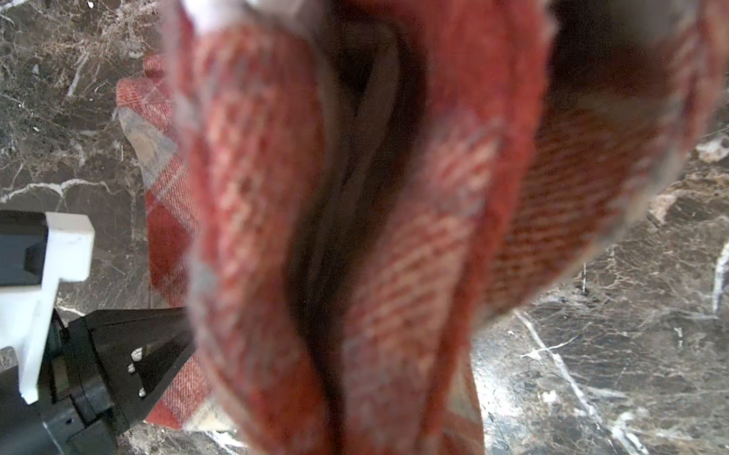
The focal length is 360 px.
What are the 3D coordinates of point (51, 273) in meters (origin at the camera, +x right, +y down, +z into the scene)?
(-0.166, 0.022, 0.186)

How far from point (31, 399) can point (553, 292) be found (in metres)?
0.299

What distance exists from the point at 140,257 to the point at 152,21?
183 mm

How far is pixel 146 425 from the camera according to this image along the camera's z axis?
1.075 ft

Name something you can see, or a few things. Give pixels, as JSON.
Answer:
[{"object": "bunched plaid skirt", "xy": [400, 204]}]

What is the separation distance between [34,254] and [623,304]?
32.5cm

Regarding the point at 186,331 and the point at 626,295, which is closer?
the point at 626,295

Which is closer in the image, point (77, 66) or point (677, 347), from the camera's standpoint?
point (677, 347)

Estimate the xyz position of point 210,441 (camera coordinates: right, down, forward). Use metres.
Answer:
(-0.132, 0.170, 0.309)

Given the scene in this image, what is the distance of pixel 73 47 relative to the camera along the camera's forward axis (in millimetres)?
297

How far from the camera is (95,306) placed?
32.6 cm

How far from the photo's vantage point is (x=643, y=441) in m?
0.221

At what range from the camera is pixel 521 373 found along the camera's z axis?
23.5 centimetres

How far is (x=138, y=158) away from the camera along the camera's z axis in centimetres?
28.3

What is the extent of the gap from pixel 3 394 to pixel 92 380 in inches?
2.06

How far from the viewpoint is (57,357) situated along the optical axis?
0.207 m

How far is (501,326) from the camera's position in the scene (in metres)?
0.234
